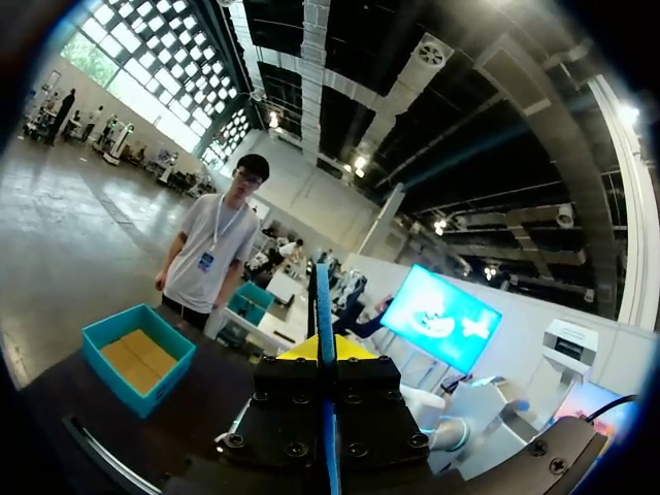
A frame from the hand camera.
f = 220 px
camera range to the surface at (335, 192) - 25 feet
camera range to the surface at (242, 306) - 5 feet
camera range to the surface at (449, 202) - 17 feet
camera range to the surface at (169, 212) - 15 feet
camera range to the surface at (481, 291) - 10 feet
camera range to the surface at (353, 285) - 14 feet
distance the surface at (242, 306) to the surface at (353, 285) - 10 feet
